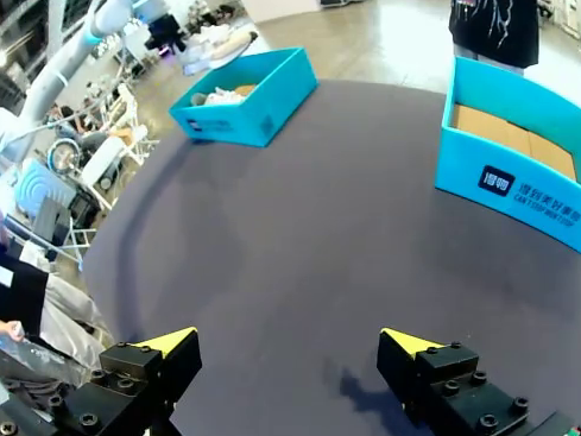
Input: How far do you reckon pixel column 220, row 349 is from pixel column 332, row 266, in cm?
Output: I'd say 24.6 centimetres.
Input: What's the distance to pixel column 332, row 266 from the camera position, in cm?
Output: 39.9 centimetres, roughly.
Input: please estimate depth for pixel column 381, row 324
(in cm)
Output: About 32.3 centimetres.
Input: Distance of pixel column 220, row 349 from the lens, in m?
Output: Around 0.386 metres.
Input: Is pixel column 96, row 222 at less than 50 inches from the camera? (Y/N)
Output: N.
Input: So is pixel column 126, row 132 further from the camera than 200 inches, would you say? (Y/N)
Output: N.
